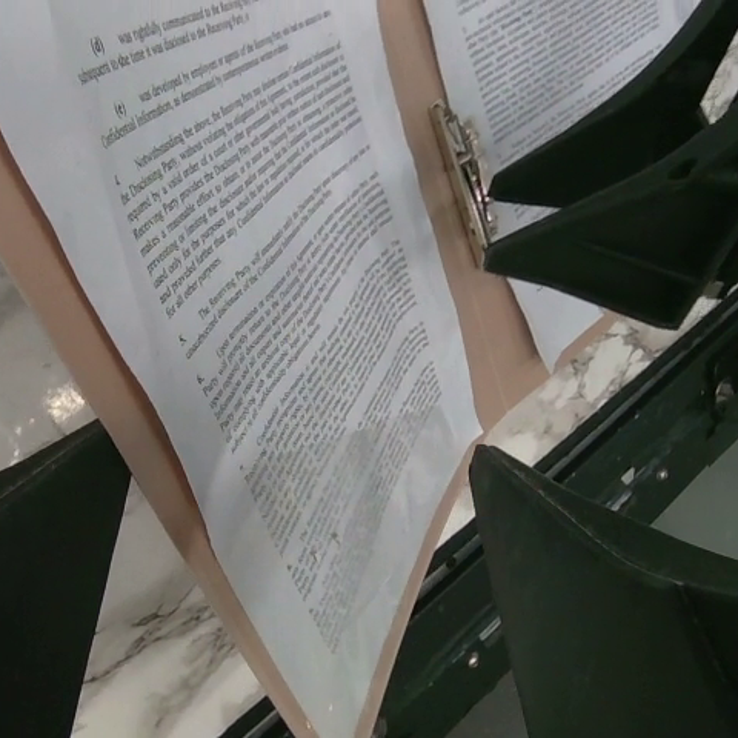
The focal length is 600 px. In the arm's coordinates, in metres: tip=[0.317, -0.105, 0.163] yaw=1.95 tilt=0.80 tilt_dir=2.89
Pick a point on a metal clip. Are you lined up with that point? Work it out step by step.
Metal clip: at (455, 137)
Spot straight below the gripper: (143, 348)
Gap right in the image ~ 0.164 m
Gap up in the image ~ 0.096 m
Image right, in the arm's axes = (cos(yaw), sin(yaw)) = (cos(1.95), sin(1.95)) = (-0.370, 0.929)
Image up, in the arm's axes = (-sin(yaw), cos(yaw)) = (-0.929, -0.370)
Move = gap right * image right + gap up * image up = 0.164 * (-0.370, 0.929) + 0.096 * (-0.929, -0.370) = (-0.150, 0.117) m
New position = tip + move = (0.317, -0.105) + (-0.150, 0.117) = (0.167, 0.012) m
Distance to move = sqrt((-0.150)**2 + 0.117**2) = 0.190 m
Lined up (within 0.02 m)? 0.190 >= 0.02, so no
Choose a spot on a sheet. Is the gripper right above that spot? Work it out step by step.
Sheet: at (528, 65)
Spot straight below the gripper: (143, 348)
Gap right in the image ~ 0.225 m
Gap up in the image ~ 0.140 m
Image right, in the arm's axes = (cos(yaw), sin(yaw)) = (cos(1.95), sin(1.95)) = (-0.370, 0.929)
Image up, in the arm's axes = (-sin(yaw), cos(yaw)) = (-0.929, -0.370)
Move = gap right * image right + gap up * image up = 0.225 * (-0.370, 0.929) + 0.140 * (-0.929, -0.370) = (-0.213, 0.157) m
New position = tip + move = (0.317, -0.105) + (-0.213, 0.157) = (0.104, 0.052) m
Distance to move = sqrt((-0.213)**2 + 0.157**2) = 0.265 m
Lined up (within 0.02 m)? 0.265 >= 0.02, so no
